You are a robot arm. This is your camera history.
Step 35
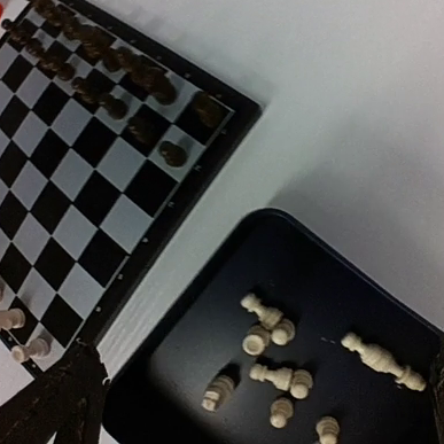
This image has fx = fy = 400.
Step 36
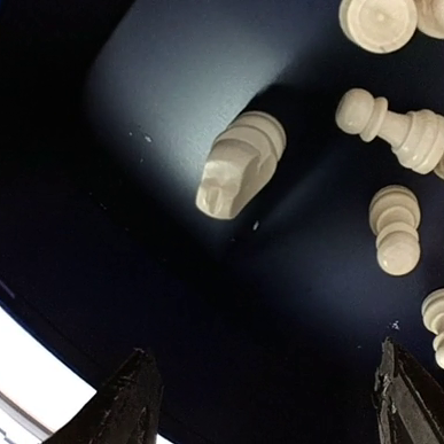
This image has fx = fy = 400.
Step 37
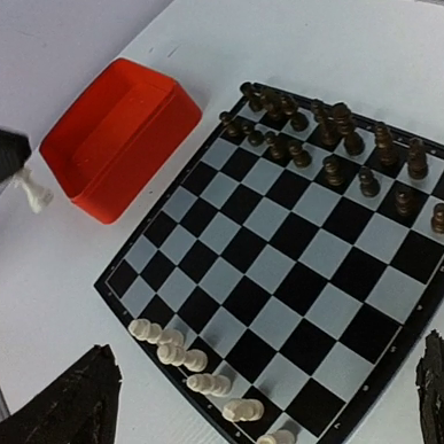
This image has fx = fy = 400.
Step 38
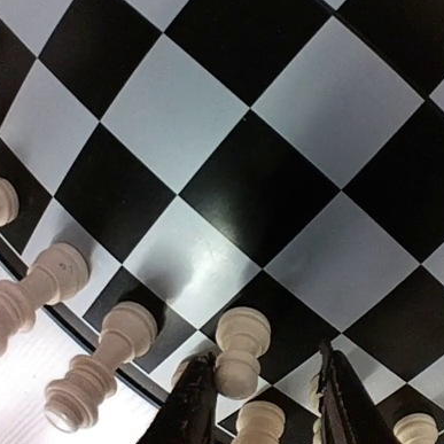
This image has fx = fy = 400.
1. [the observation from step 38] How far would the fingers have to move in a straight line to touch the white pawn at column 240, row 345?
11 mm
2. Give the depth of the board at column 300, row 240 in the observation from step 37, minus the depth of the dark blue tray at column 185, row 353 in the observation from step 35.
48 mm
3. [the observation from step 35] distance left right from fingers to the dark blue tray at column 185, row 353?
58 mm left
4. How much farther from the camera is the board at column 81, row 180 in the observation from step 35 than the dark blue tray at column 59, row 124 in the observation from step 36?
161 mm
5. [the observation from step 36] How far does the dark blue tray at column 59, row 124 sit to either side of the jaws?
70 mm left
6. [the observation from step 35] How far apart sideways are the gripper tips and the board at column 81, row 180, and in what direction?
141 mm left
